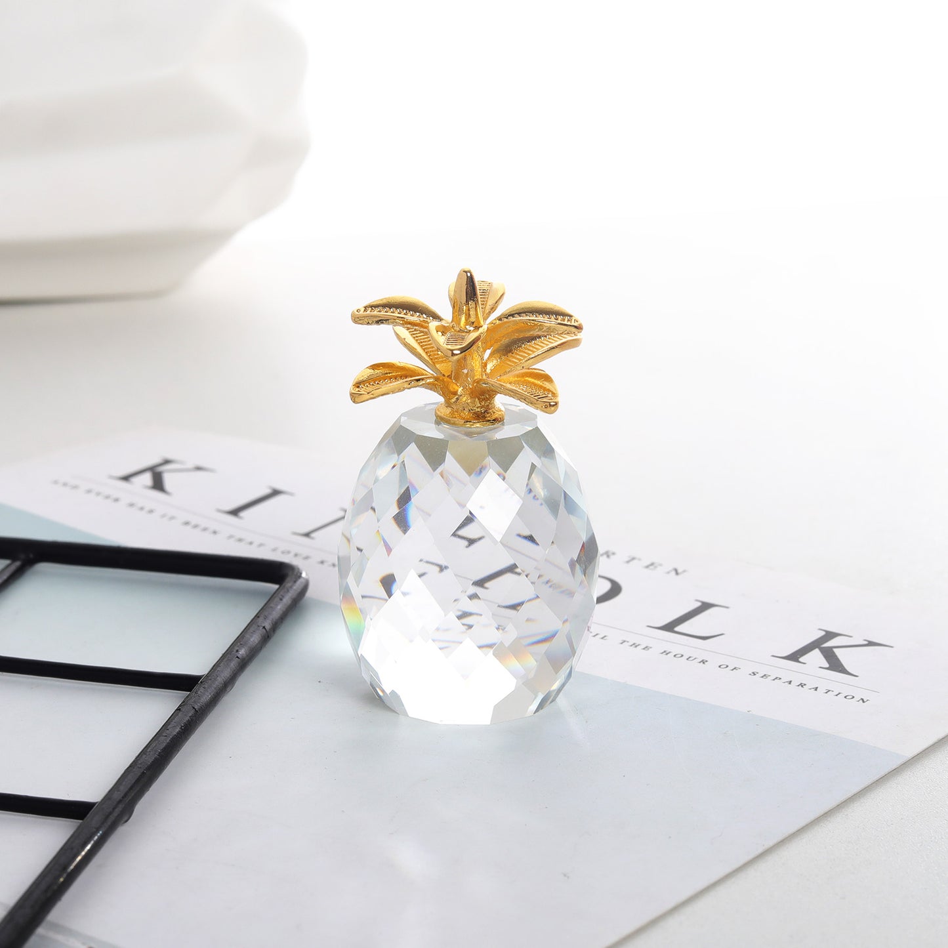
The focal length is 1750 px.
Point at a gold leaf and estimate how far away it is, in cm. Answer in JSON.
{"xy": [392, 380], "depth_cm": 31.8}
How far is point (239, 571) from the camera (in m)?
0.374
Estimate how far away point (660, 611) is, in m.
0.370
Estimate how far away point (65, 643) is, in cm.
35.4
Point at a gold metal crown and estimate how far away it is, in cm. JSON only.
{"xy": [470, 351], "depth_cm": 31.0}
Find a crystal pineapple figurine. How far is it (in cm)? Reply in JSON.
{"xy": [468, 517], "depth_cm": 30.9}
